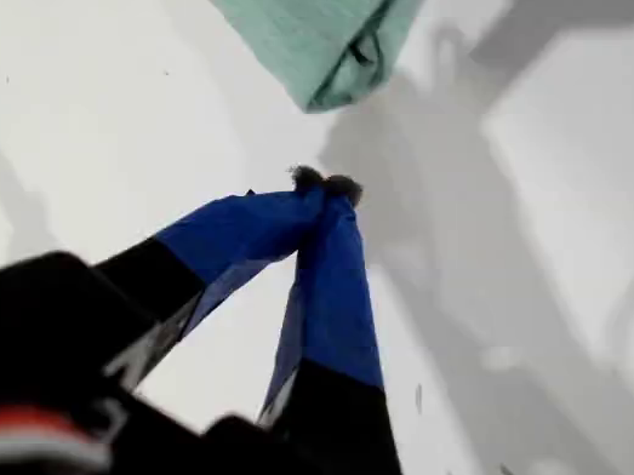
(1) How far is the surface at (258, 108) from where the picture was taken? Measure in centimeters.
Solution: ~23.2 centimeters
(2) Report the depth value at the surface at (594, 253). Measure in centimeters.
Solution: ~18.0 centimeters
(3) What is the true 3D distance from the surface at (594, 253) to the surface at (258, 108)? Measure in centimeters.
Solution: ~13.0 centimeters
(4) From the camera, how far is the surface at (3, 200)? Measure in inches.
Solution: ~13.8 inches
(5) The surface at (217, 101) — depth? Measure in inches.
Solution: ~9.5 inches
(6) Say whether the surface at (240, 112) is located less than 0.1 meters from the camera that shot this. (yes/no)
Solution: no
